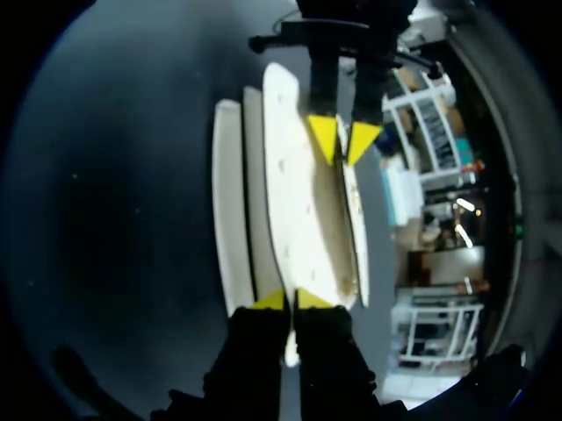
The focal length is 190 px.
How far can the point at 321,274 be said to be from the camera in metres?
0.135

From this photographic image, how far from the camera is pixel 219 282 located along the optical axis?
0.123 meters

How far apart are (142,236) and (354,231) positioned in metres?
0.152

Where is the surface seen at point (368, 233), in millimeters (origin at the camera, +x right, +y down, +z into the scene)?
(149, 29, 335)

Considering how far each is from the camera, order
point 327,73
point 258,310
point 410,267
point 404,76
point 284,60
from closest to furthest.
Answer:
point 258,310 → point 327,73 → point 284,60 → point 404,76 → point 410,267

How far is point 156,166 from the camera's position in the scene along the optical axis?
99 mm

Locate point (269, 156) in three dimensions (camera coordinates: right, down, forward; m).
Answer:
(-0.012, -0.034, 0.098)

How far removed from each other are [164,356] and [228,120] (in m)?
0.189

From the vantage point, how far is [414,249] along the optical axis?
3651 mm

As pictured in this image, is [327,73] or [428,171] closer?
[327,73]

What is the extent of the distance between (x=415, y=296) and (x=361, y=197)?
3379 millimetres

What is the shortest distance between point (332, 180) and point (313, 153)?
2.8cm

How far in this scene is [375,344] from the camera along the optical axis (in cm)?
34.4

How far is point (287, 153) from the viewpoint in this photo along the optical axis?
11.6cm

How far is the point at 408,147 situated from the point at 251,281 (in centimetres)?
288.6

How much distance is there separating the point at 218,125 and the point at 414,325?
4020 mm

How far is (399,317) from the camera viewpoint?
2.843 m

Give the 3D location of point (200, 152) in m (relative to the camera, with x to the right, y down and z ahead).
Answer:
(-0.068, -0.050, 0.124)

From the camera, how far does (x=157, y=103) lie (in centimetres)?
9.6

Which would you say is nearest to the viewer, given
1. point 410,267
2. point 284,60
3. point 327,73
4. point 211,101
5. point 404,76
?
point 327,73

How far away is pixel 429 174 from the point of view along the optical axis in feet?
6.453

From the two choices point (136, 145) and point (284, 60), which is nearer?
point (136, 145)

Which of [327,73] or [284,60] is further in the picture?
[284,60]
